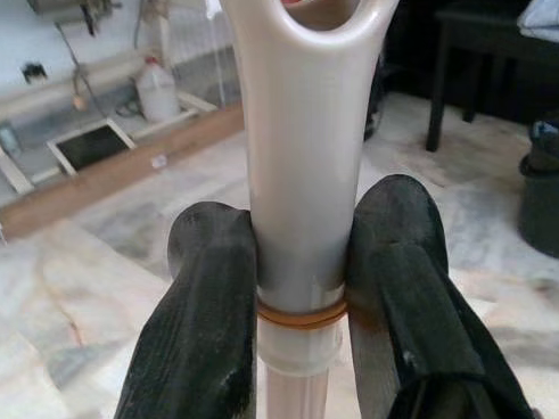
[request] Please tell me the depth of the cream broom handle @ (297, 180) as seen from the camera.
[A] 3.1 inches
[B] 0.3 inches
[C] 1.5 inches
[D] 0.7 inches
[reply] A
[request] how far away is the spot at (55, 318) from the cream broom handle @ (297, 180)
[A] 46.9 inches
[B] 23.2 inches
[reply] A
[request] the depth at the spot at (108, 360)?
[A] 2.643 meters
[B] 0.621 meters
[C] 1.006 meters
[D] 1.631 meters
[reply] C
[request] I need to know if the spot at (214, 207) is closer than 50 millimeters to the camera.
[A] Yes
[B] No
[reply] B
